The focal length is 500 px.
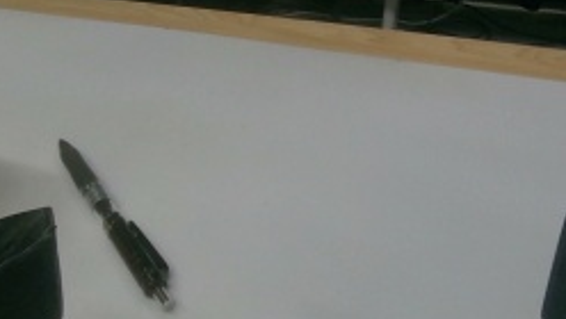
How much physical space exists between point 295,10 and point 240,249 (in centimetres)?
196.8

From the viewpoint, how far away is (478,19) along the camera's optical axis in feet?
6.19

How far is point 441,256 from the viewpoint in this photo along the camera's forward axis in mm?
229

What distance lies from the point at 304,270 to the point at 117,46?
283 mm

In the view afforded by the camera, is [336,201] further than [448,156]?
No

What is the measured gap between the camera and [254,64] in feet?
1.25

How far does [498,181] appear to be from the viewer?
270mm

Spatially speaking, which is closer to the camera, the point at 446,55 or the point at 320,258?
the point at 320,258

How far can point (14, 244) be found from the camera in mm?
65

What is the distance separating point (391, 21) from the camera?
1.71m

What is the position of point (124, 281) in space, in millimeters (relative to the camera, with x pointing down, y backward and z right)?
(56, -218, -72)

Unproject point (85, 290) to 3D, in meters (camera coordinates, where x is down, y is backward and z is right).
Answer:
(0.059, -0.213, -0.089)

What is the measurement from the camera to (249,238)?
0.785 ft

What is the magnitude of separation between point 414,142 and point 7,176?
0.785ft

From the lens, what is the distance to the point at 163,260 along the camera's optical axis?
8.72 inches

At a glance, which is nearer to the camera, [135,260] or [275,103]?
[135,260]

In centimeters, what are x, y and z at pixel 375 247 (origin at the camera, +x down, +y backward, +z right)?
(4.1, -23.3, 4.3)

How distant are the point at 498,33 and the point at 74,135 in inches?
70.54

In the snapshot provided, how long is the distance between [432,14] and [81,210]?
185.5 centimetres

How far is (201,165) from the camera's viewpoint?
0.29 m

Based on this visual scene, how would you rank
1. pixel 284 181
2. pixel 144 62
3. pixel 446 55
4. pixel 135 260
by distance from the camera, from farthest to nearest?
pixel 446 55
pixel 144 62
pixel 284 181
pixel 135 260

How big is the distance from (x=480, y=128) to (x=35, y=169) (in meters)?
0.27

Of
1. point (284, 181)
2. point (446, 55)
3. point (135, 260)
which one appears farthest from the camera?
point (446, 55)
